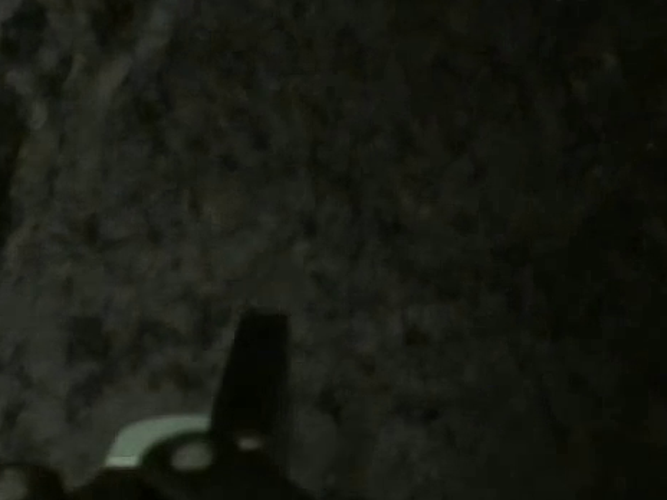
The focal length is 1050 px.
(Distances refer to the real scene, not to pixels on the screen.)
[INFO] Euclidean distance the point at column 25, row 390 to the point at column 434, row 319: 0.104 metres
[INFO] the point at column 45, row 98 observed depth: 0.275 metres
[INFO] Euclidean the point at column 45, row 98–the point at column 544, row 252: 0.134 metres
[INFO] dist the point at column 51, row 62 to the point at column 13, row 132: 0.021 metres
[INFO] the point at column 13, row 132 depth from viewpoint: 0.275 metres
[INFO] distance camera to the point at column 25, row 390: 0.270 metres
